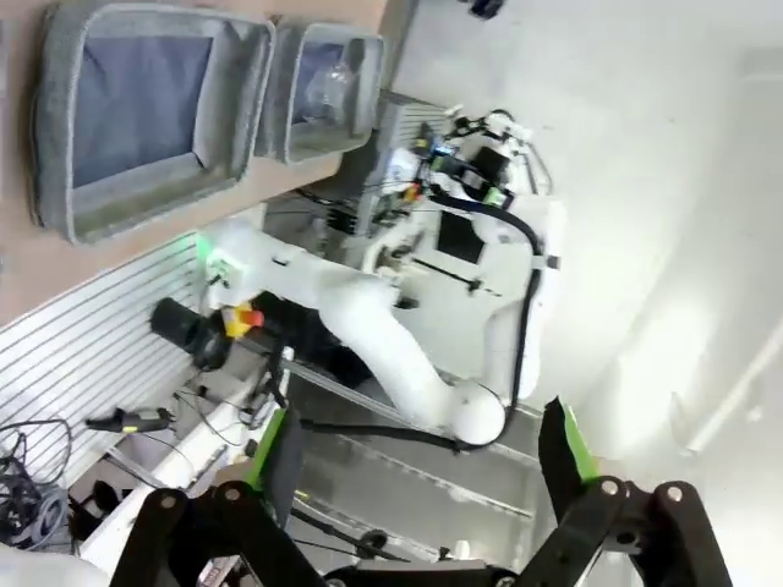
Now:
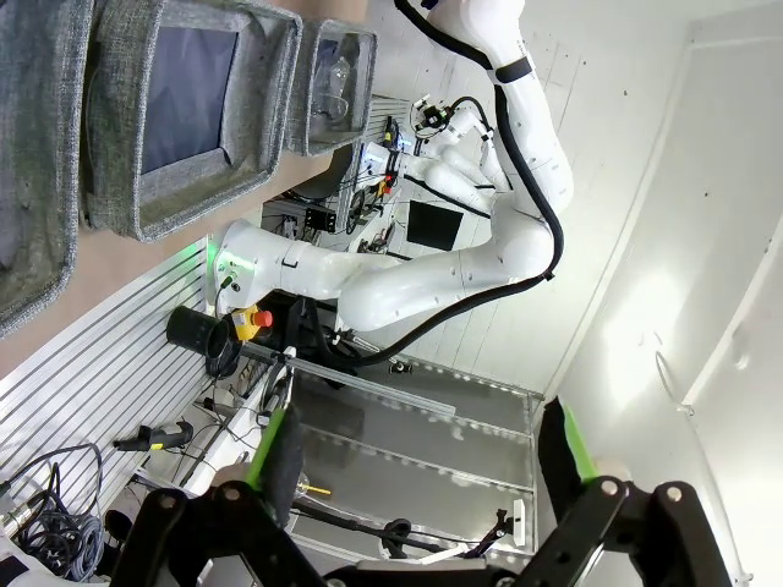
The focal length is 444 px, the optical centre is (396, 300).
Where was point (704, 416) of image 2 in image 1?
[707, 464]
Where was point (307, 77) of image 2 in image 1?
[290, 84]
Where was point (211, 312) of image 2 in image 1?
[197, 307]
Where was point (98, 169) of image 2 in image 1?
[42, 177]
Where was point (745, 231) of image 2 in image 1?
[776, 278]
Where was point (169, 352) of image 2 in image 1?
[152, 341]
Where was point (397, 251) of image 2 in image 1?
[424, 259]
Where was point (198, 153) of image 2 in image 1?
[166, 157]
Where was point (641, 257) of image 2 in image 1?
[670, 291]
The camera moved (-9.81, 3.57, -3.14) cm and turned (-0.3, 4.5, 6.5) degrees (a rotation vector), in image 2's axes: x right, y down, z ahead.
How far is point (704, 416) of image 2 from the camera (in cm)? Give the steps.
Same point in image 1: (707, 464)
Lens distortion: too large to triangulate
Estimated depth ≈ 173.2 cm
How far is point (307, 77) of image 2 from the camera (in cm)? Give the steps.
Same point in image 1: (290, 84)
Lens distortion: too large to triangulate
Estimated depth ≈ 57.1 cm
